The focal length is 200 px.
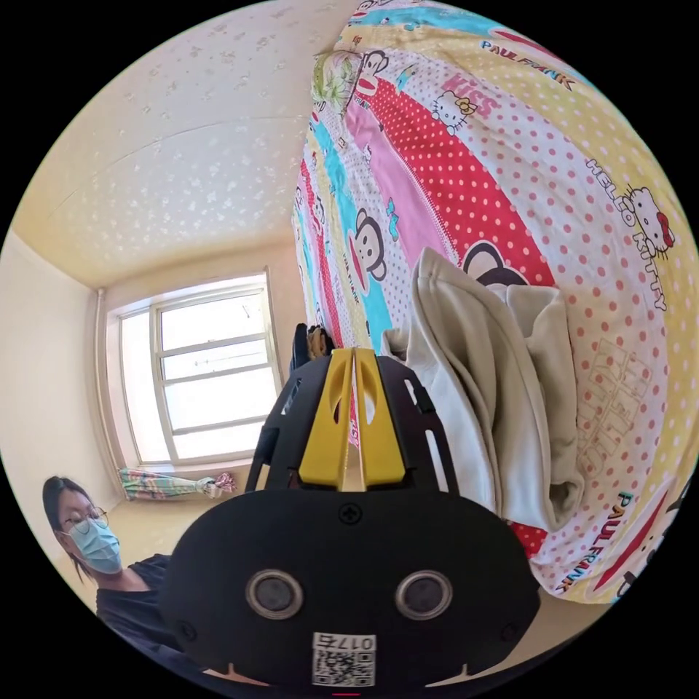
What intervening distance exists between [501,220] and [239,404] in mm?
2237

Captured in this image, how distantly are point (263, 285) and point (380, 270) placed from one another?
196.4cm

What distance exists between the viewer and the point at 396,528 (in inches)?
1.59

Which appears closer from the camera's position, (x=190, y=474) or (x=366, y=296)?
(x=366, y=296)

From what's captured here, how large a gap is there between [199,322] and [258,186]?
1.52 metres

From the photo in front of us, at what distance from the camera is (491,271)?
0.642 feet

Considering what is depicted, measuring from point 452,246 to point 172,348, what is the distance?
2.55 metres

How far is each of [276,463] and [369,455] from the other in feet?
0.10

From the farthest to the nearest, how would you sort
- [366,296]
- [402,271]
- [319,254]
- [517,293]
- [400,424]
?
1. [319,254]
2. [366,296]
3. [402,271]
4. [517,293]
5. [400,424]

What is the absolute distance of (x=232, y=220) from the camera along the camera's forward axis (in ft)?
4.41

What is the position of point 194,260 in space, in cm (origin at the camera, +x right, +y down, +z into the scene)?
(-159.6, -100.5, 163.3)

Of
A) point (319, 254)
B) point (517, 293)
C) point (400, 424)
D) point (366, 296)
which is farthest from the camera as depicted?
point (319, 254)

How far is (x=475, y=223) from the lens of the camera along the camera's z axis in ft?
0.64

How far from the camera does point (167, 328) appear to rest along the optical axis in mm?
1751

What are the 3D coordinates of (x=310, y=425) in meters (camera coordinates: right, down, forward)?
(-0.014, 0.026, 0.074)

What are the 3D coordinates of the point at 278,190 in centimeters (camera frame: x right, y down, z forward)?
(-50.5, -122.7, 116.1)

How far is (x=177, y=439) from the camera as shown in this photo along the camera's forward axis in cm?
164.3

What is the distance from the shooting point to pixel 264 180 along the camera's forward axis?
40.43 inches

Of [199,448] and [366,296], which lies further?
[199,448]

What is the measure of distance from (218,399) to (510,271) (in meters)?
2.30

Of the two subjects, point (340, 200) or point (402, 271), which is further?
point (340, 200)

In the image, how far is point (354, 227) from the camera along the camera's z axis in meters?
0.51

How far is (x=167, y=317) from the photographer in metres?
1.76
